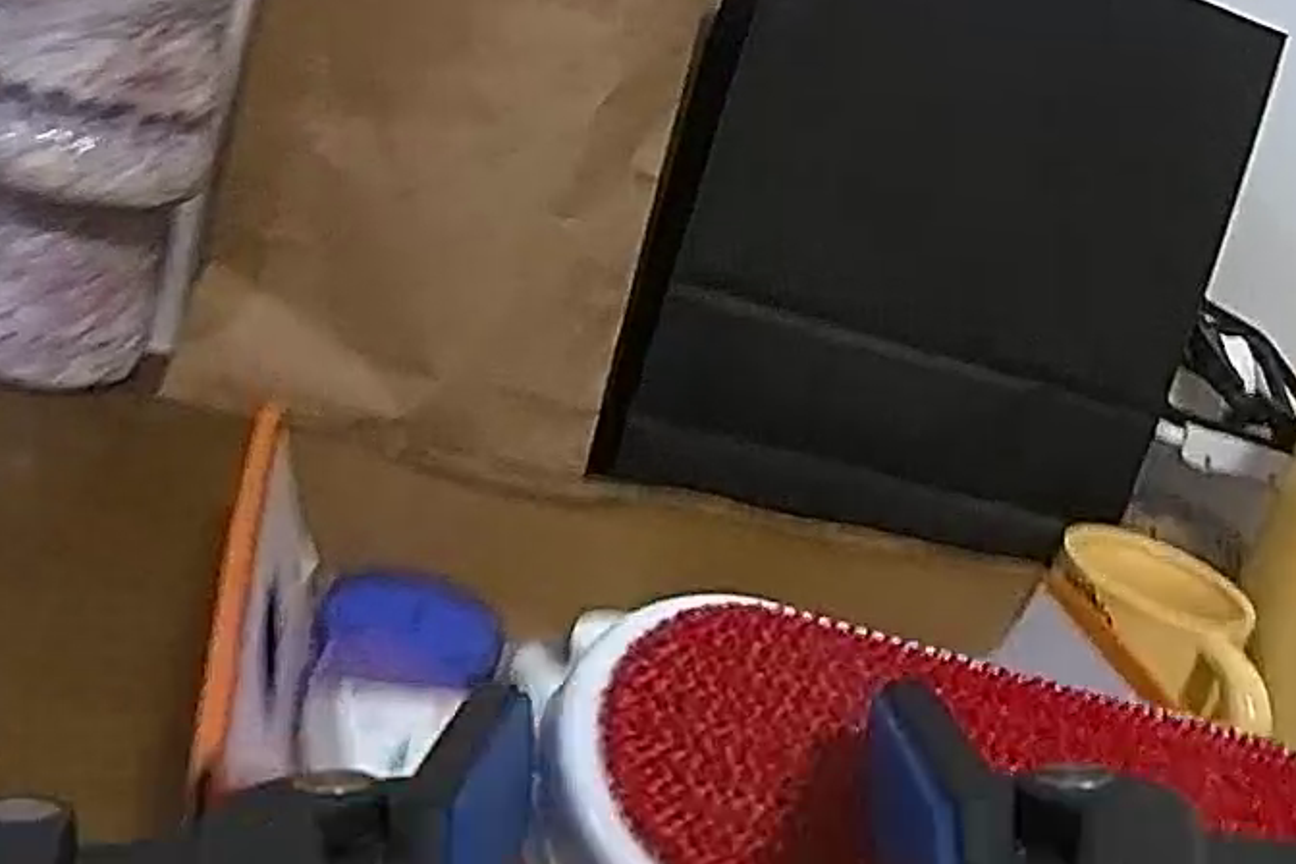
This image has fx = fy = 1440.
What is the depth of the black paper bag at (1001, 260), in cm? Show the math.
Actual size ~ 26.6 cm
Edges: (667, 153), (1198, 323)
Size in pixels = sqrt((1198 - 667)**2 + (323 - 153)**2) = 558 px
Depth = focal length * actual size / size in pixels = 1440 * 26.6 / 558 = 68.6 cm
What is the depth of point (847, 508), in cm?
67.1
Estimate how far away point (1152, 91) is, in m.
0.64
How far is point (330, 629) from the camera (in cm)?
47.6
